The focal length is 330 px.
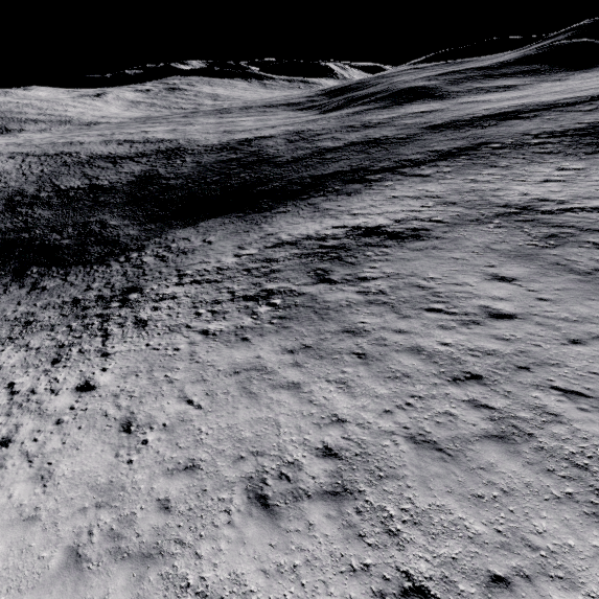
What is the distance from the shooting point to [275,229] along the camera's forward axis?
3074cm

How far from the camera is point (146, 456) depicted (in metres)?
9.72

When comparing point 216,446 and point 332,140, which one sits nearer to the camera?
point 216,446

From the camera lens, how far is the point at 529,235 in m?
17.2

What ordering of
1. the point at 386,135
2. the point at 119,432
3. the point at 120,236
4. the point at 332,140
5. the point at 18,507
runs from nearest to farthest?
the point at 18,507
the point at 119,432
the point at 120,236
the point at 386,135
the point at 332,140

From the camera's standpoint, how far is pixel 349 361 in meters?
11.7

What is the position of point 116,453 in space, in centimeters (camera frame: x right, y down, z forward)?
(-558, 469, 1015)

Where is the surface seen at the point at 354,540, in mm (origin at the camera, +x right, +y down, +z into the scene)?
(1075, 4685, 6396)

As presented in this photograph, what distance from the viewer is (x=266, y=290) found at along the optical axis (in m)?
19.5

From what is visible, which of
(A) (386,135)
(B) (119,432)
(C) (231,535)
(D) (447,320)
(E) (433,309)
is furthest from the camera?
(A) (386,135)

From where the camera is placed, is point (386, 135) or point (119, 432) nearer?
point (119, 432)

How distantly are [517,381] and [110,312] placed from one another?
80.9 feet

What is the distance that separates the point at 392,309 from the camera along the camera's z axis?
1409cm

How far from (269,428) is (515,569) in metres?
6.17

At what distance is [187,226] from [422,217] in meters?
28.7

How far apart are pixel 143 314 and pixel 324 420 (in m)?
16.4

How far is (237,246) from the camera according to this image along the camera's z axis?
29678 mm

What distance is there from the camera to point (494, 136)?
1506 inches

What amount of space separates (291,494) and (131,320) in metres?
17.5

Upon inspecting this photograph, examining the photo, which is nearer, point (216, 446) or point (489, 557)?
point (489, 557)

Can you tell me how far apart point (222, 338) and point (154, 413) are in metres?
4.76

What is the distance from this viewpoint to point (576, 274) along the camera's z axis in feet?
43.5

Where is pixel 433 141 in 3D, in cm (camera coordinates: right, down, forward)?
(1711, -2014, 4303)
